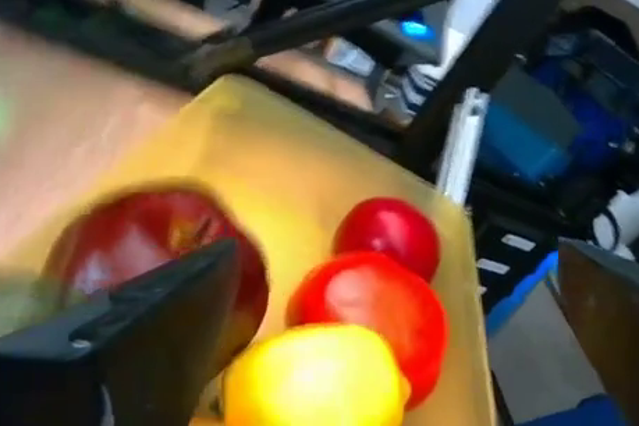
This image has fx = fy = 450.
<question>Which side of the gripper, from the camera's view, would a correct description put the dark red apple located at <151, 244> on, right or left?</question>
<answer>Left.</answer>
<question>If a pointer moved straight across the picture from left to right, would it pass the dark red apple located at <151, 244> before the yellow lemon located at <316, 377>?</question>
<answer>Yes.</answer>
